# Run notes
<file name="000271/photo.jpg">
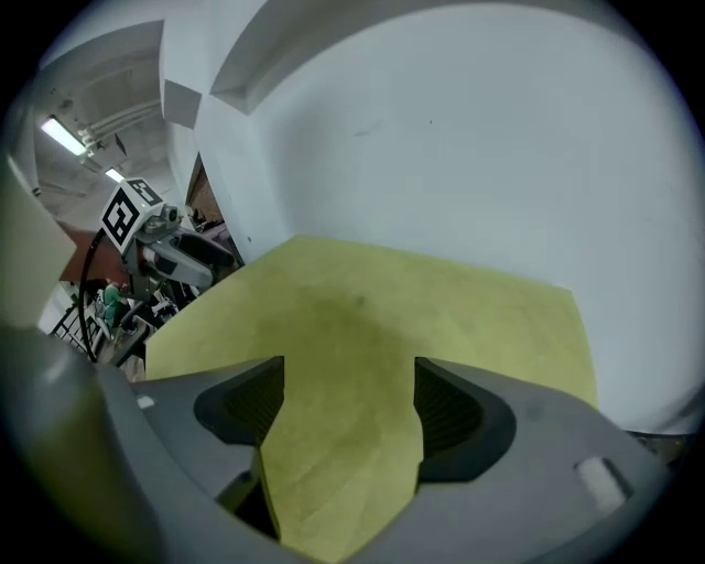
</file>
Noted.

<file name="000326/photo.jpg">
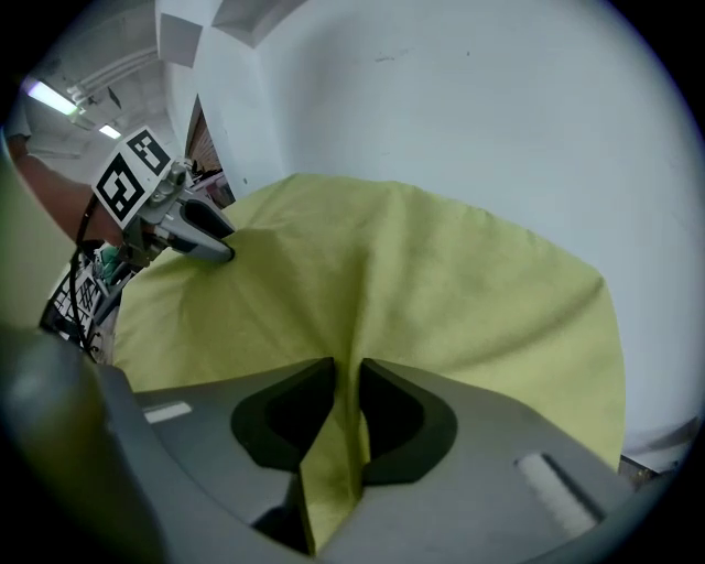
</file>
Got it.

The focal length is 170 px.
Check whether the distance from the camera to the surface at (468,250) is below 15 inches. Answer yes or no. Yes
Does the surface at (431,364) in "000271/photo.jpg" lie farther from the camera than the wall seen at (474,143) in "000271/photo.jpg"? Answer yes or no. No
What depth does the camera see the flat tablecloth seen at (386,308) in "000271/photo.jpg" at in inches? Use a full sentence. The camera's distance to the flat tablecloth seen at (386,308) in "000271/photo.jpg" comes out to 10.2 inches.
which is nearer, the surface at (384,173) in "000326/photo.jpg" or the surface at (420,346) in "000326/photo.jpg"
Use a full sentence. From the camera's viewpoint, the closer of the surface at (384,173) in "000326/photo.jpg" and the surface at (420,346) in "000326/photo.jpg" is the surface at (420,346) in "000326/photo.jpg".
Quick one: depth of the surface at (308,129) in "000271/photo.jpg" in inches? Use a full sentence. The camera sees the surface at (308,129) in "000271/photo.jpg" at a depth of 16.0 inches.
